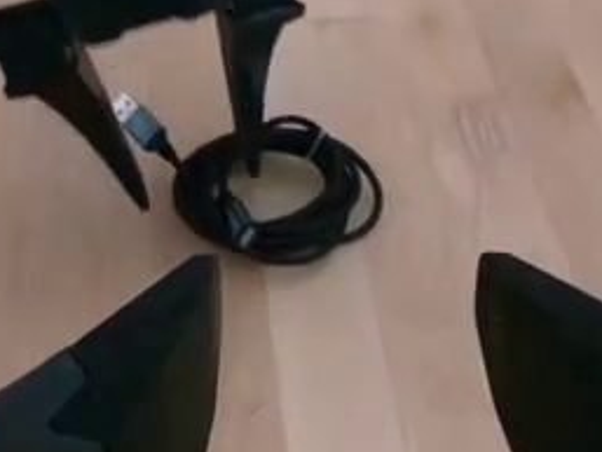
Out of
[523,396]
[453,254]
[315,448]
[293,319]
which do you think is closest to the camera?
[523,396]

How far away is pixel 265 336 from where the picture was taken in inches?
12.73

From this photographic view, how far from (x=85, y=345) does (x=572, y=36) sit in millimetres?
417

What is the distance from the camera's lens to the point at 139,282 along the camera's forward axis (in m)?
0.331

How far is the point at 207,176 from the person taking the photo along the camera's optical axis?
348 mm

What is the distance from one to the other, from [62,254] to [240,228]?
0.080 m

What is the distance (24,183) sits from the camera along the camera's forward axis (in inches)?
13.89

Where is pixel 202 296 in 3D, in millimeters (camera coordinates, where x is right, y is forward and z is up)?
(-12, 89, -8)

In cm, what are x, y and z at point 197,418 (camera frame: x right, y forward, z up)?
(-1.2, 8.8, -2.2)

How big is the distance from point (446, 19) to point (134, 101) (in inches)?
7.33

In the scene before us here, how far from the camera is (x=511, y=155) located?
0.384 meters

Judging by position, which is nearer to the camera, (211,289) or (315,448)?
(211,289)

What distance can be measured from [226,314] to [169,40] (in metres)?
0.166

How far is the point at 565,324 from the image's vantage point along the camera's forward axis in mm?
82

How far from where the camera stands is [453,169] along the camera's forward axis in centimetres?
37.6

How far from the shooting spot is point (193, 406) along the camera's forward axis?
0.086 metres

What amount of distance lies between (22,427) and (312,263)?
28.4 centimetres

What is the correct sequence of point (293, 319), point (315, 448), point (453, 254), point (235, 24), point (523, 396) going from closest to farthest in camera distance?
point (523, 396) < point (235, 24) < point (315, 448) < point (293, 319) < point (453, 254)

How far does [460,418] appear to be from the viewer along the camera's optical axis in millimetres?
313

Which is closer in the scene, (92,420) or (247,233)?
(92,420)

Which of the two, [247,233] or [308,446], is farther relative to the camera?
[247,233]

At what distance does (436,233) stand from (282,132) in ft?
0.285

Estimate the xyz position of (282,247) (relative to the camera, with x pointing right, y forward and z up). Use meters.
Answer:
(-0.009, 0.336, -0.009)
